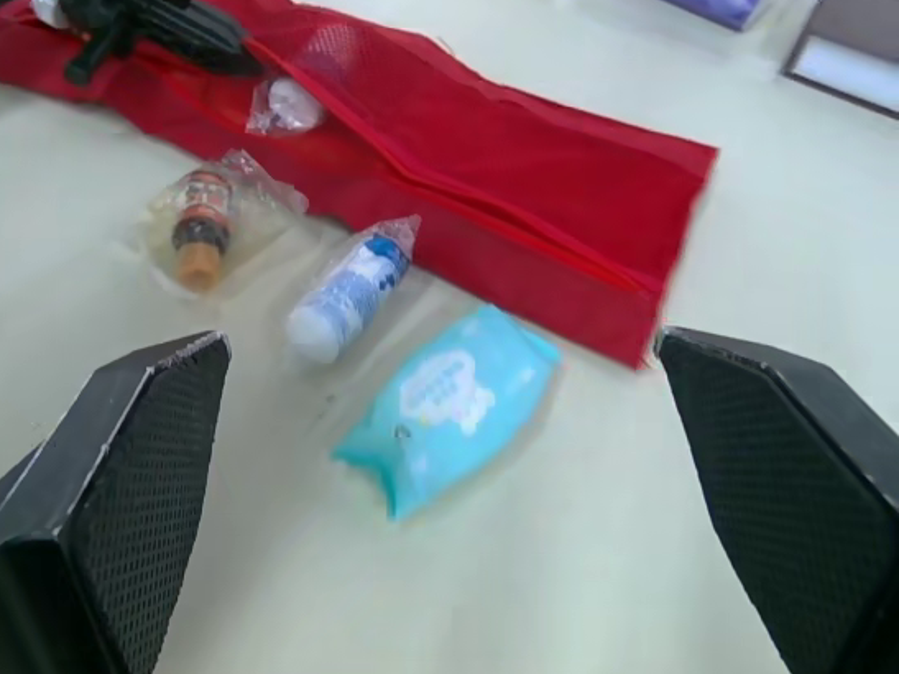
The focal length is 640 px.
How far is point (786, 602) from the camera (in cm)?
7.1
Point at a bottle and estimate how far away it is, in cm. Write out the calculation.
Pixel: (202, 226)
Edge pixels: (177, 224), (229, 236)
Size in the image = √((229 − 177)² + (236 − 224)²) = 53 px
Actual size ≈ 2.4 cm
Distance = focal length × actual size ÷ size in the image = 640 × 2.4 ÷ 53 = 29.0 cm
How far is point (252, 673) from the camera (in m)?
0.20
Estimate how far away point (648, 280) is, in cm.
30.9
